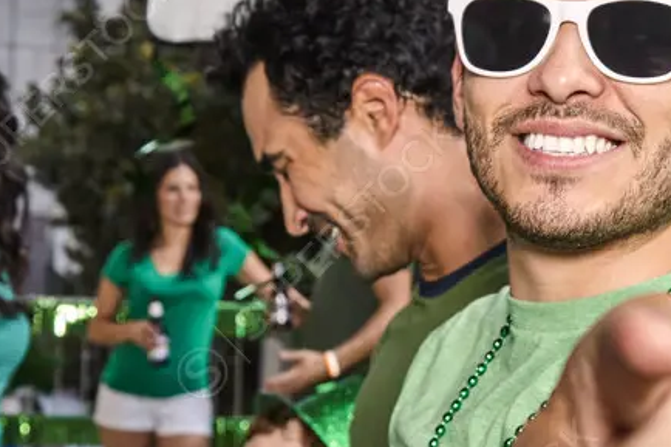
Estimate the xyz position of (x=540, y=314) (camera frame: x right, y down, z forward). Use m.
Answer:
(0.16, 0.07, 1.12)

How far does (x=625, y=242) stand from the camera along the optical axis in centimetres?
106

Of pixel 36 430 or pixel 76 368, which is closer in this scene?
pixel 36 430

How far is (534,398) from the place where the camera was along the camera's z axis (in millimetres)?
1098

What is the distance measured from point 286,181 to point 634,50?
102cm

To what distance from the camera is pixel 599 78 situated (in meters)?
1.04

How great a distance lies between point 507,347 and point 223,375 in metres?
5.07

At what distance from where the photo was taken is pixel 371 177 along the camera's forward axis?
6.29 feet

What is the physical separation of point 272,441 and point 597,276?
28.4 inches

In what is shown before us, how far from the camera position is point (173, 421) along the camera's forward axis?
539 cm

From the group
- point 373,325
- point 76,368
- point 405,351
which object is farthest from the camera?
point 76,368

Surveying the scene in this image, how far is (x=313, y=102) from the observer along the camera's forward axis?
1949 millimetres

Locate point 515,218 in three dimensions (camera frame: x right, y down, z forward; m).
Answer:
(0.13, 0.00, 1.08)

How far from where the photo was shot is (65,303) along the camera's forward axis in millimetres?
6069

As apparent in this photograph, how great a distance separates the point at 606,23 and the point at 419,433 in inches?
15.6

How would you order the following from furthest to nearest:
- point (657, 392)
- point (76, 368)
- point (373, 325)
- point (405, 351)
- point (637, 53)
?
point (76, 368), point (373, 325), point (405, 351), point (637, 53), point (657, 392)

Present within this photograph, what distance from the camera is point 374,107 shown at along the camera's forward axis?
1938mm

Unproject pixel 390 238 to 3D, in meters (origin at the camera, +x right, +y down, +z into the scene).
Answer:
(0.07, 0.02, 1.86)

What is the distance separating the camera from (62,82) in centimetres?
716

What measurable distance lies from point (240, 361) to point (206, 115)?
138cm

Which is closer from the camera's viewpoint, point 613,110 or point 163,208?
point 613,110

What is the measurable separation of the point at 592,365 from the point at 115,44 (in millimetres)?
7930

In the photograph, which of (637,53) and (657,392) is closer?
(657,392)
